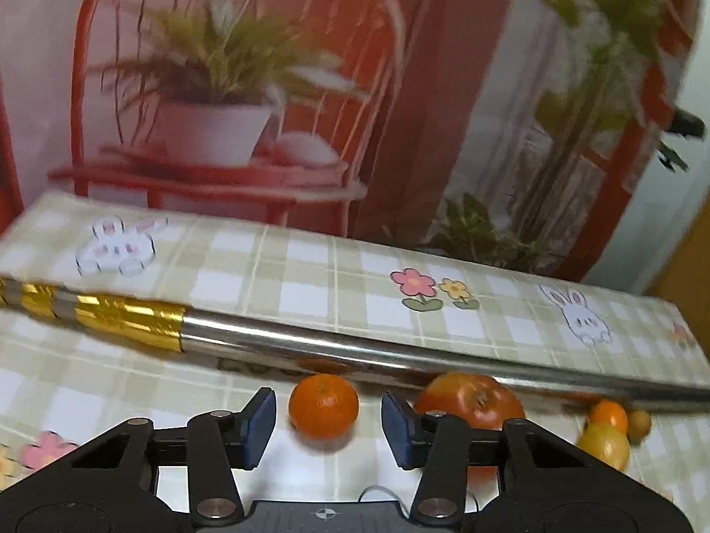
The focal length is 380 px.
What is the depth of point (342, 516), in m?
0.062
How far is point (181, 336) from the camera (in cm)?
20.6
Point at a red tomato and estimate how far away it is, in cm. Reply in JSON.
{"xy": [469, 400], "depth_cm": 17.2}
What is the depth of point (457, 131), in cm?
43.3
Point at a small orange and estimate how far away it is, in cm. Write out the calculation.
Position in the image: (324, 405)
Endpoints: (288, 407), (359, 407)
Size in pixels = 359 - 288 = 71 px
Actual size ≈ 3.7 cm
Distance from the camera = focal length * actual size / size in pixels = 380 * 3.7 / 71 = 19.8 cm
